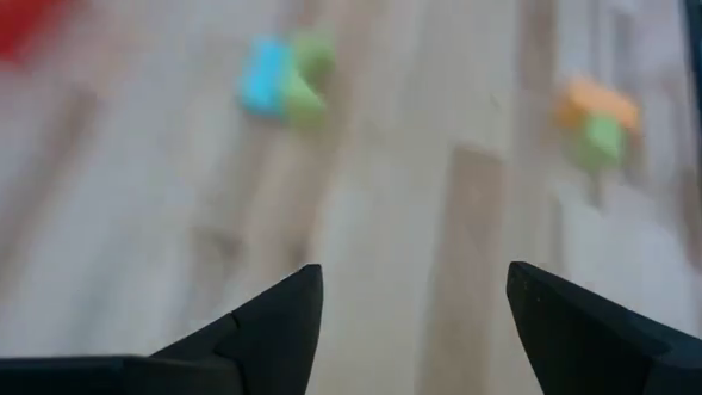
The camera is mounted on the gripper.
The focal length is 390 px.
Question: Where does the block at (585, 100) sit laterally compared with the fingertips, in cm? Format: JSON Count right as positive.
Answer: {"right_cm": 16.1}

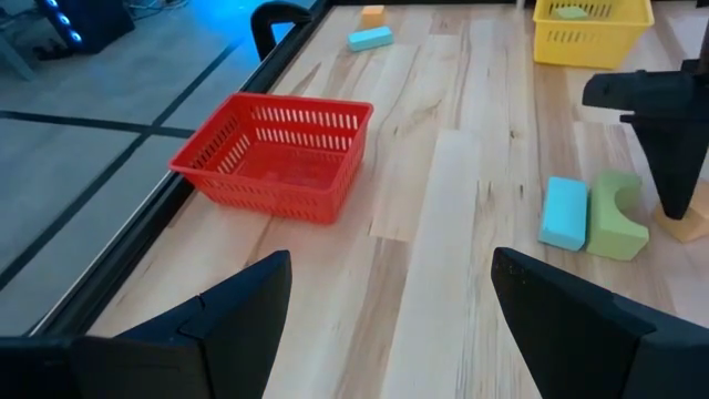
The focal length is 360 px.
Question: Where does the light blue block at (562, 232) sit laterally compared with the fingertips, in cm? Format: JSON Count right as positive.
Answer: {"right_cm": 13.9}

